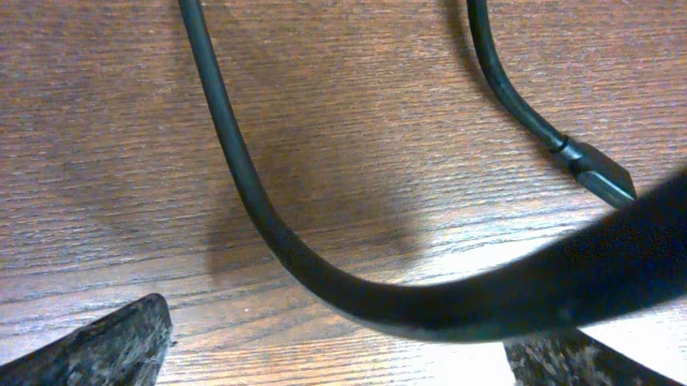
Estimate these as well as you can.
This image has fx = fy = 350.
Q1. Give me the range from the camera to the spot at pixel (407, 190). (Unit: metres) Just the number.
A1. 0.119

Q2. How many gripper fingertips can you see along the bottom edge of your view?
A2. I can see two gripper fingertips along the bottom edge.

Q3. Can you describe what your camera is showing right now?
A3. Black cable runs across a brown wood-grain surface, with one blurry stretch passing very close to the camera. At the upper right, a thinner section leads to a black connector-like piece. Dark, mottled gripper tips show at the bottom, and the lower right of the surface is brightly lit.

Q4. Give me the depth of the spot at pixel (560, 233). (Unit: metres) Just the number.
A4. 0.126

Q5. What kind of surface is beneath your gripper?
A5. It is a brown surface with a visible wood grain.

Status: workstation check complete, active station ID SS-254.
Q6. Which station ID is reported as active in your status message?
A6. The active station ID is SS-254.

